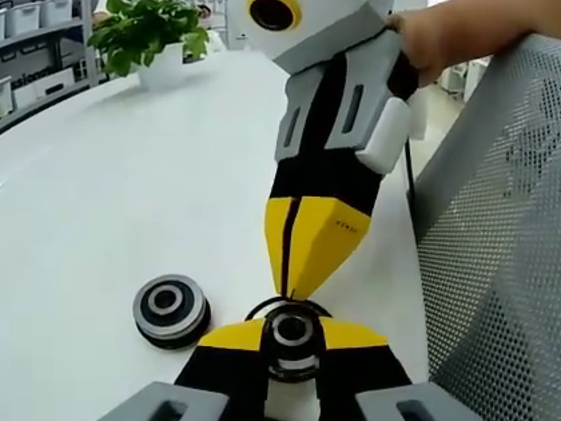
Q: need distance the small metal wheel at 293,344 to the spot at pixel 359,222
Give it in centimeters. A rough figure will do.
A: 6 cm
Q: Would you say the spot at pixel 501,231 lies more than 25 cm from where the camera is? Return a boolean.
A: false
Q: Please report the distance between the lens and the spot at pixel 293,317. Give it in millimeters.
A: 131 mm
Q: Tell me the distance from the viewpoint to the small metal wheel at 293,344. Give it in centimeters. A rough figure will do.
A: 12 cm
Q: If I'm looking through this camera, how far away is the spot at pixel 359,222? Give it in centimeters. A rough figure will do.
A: 12 cm
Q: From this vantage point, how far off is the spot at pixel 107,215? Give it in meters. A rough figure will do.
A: 0.23 m
